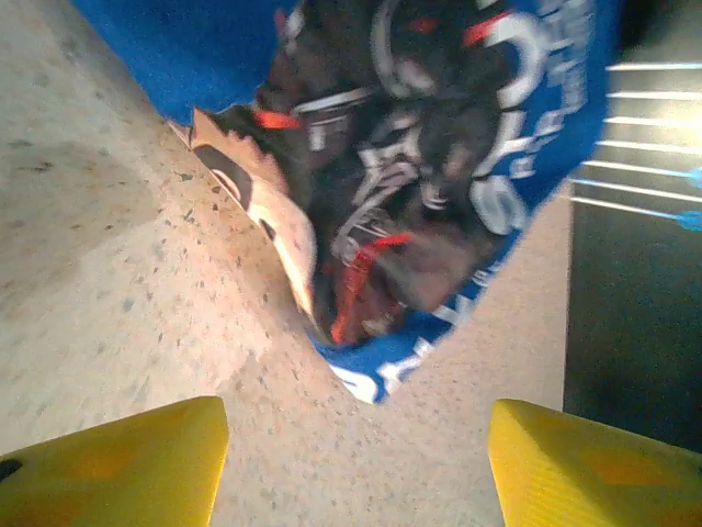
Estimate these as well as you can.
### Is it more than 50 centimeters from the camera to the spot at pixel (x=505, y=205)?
no

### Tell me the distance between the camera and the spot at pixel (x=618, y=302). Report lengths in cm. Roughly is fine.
40

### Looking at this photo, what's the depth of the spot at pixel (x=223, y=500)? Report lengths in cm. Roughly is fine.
19

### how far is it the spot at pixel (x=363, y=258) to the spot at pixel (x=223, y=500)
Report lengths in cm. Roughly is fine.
13

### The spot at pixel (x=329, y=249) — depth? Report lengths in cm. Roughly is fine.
14

